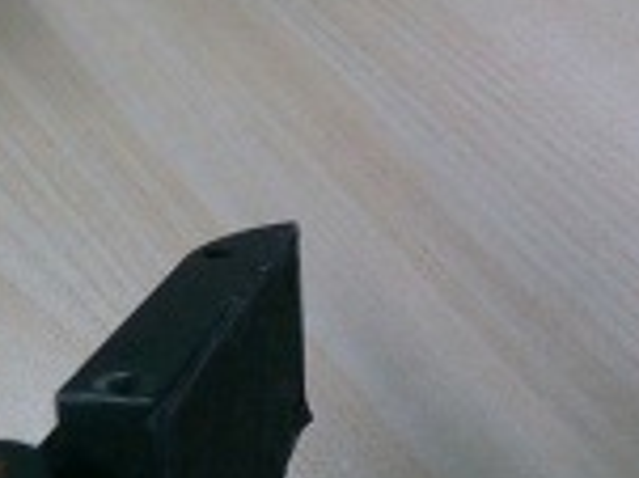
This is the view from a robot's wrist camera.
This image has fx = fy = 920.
Operator: Does the camera see the spot at (594, 327) from a shorter distance than the spot at (294, 192)? Return JSON.
Robot: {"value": true}
Operator: Say how much deeper the spot at (535, 31) sits than the spot at (611, 374). Answer in centimetres. Return JSON.
Robot: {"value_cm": 4}
Operator: Say which is more distant from the camera: the spot at (471, 454) or the spot at (463, 65). Return JSON.
Robot: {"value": "spot at (463, 65)"}
